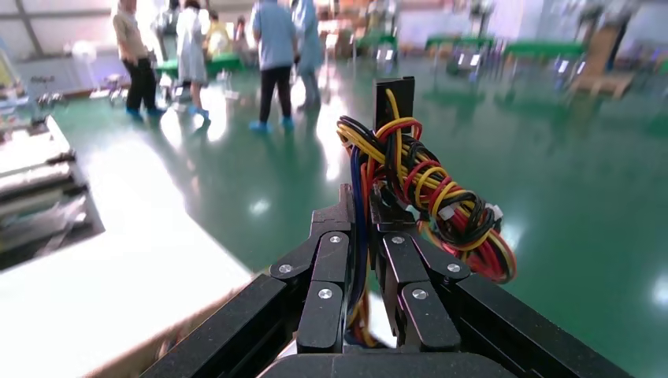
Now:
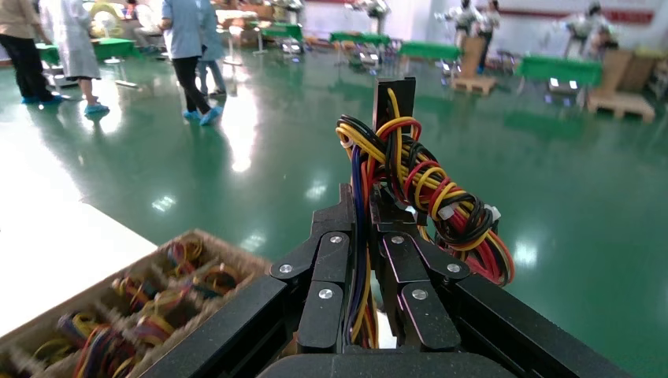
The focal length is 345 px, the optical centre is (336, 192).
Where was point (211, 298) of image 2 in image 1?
out of view
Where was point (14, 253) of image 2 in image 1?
[105, 262]
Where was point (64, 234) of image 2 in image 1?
[152, 244]
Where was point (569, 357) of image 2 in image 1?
on the gripper
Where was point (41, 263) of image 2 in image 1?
[126, 276]
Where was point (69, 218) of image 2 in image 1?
[160, 227]
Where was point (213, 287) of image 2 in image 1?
hidden
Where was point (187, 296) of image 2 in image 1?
out of view
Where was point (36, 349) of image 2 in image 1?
out of view
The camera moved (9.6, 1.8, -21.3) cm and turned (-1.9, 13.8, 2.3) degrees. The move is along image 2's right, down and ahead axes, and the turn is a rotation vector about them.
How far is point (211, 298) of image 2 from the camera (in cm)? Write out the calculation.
Match in image 1: out of view, so can't triangulate
Depth ≈ 53.1 cm
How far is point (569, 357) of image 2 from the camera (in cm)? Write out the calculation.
Match in image 1: it moves with the camera, so can't triangulate
Depth ≈ 7.2 cm
